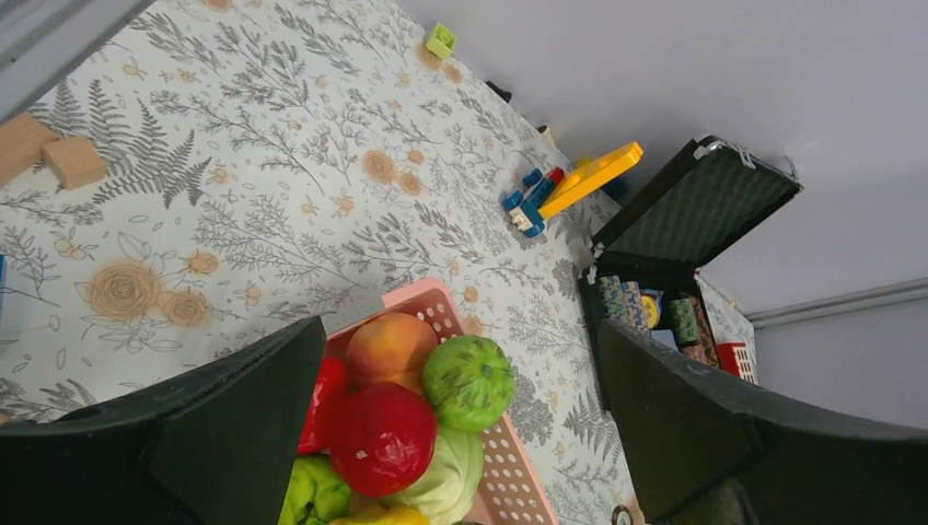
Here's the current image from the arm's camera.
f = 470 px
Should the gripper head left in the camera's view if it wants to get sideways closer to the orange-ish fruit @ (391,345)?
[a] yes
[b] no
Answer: a
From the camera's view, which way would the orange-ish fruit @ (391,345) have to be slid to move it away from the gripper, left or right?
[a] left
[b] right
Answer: a
